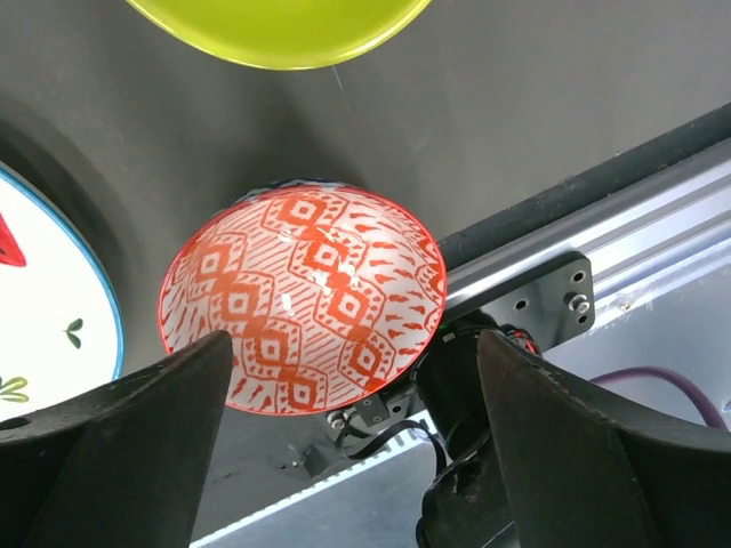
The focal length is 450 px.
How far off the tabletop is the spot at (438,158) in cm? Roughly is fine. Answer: 0 centimeters
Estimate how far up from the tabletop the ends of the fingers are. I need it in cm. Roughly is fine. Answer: 9 centimeters
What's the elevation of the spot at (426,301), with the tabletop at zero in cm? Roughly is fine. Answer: 7 centimeters
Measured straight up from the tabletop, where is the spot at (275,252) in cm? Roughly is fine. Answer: 6 centimeters
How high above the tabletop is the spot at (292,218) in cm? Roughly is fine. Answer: 5 centimeters
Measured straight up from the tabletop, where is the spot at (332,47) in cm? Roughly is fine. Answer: 6 centimeters
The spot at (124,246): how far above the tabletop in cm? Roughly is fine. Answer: 0 centimeters
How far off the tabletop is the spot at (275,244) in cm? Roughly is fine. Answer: 6 centimeters
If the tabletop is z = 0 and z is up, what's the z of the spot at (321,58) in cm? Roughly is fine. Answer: 6 centimeters
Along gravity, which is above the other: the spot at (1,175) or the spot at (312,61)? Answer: the spot at (312,61)
